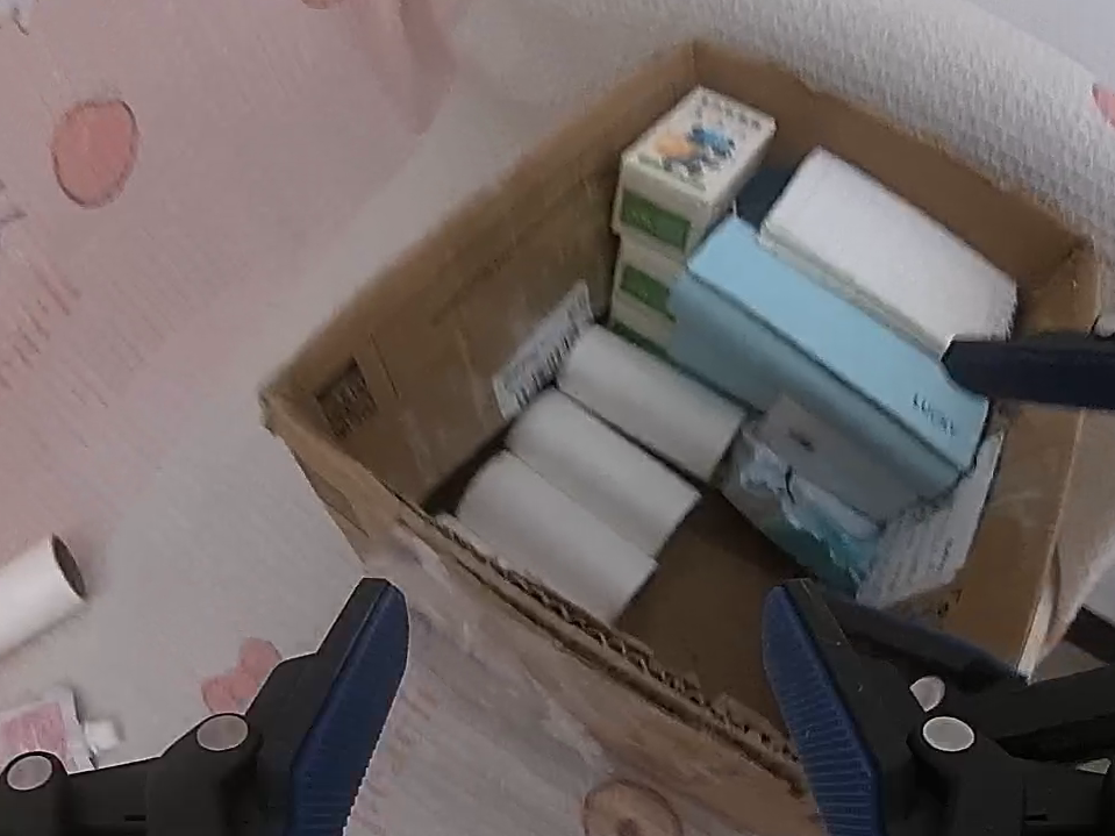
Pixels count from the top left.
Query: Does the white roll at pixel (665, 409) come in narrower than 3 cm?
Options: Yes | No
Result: No
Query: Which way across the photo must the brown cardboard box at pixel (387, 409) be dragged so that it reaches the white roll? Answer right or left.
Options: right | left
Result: right
